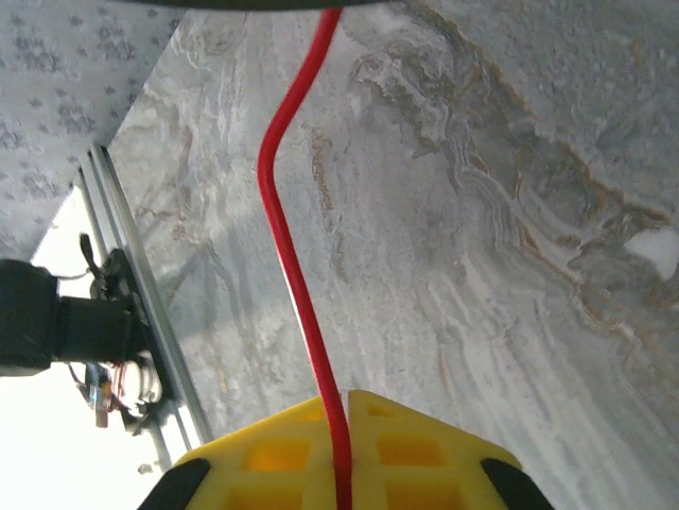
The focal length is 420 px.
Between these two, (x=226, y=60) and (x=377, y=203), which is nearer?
(x=377, y=203)

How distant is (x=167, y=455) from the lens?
350 mm

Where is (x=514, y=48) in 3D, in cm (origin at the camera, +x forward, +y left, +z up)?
(23.2, -9.8, 11.7)

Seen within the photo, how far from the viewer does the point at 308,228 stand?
301mm

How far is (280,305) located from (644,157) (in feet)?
0.755

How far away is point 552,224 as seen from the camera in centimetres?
20.3

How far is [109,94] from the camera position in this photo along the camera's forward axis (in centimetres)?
55.8

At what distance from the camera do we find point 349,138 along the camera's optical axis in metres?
0.293

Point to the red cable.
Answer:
[284, 234]

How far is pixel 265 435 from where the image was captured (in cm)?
7.2

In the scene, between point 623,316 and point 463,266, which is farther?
point 463,266

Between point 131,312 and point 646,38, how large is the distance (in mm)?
442

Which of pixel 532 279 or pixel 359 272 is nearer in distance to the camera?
pixel 532 279

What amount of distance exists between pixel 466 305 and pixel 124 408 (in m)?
0.339

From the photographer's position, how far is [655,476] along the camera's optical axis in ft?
0.532

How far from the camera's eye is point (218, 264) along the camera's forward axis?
14.08 inches

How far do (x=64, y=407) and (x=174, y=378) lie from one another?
0.229m

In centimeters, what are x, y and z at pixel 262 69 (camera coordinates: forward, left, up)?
(37.3, 7.1, 16.8)
